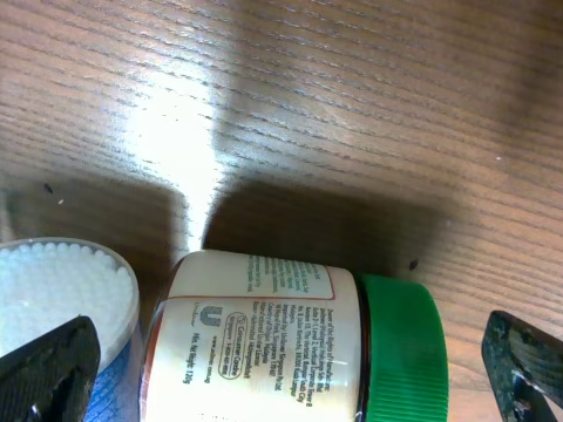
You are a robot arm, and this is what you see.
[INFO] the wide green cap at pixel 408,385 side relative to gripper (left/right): Right.
